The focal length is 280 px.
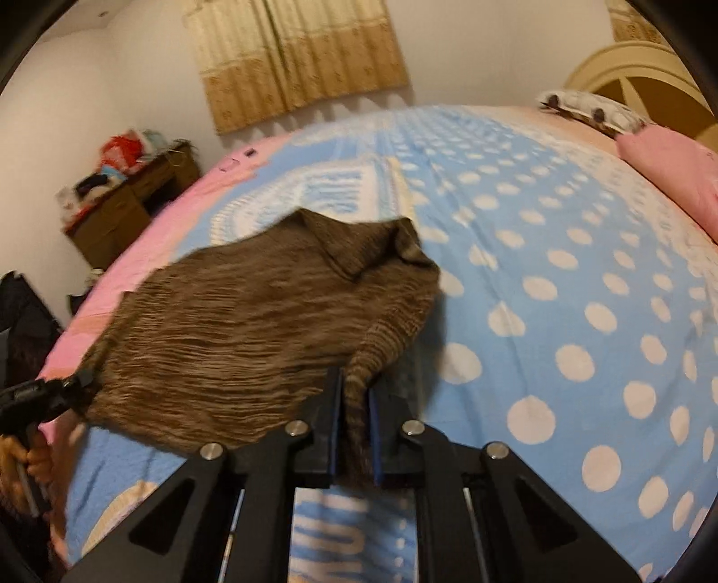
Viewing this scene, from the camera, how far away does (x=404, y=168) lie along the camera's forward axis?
1.266 feet

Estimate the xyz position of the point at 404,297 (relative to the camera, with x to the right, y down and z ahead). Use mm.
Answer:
(34, -6, 175)

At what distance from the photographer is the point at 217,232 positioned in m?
0.38

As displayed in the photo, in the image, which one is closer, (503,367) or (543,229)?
(503,367)

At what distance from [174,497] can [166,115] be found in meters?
2.70

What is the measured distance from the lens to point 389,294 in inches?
7.08

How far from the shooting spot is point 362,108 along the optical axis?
5.345 feet

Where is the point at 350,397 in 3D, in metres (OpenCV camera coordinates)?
(0.000, 0.035, 0.101)

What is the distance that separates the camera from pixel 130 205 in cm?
121.8

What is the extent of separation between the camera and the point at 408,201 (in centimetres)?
30.3

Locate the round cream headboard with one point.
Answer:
(628,63)

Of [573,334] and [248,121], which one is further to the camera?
[248,121]

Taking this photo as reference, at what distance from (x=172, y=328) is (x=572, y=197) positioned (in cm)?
48.2

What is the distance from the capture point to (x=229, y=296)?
0.23 meters

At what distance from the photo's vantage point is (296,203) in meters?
0.38

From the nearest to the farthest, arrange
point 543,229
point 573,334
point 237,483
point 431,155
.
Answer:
point 237,483 → point 573,334 → point 543,229 → point 431,155

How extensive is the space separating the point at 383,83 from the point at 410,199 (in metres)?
1.81

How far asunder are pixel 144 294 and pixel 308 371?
0.29 meters
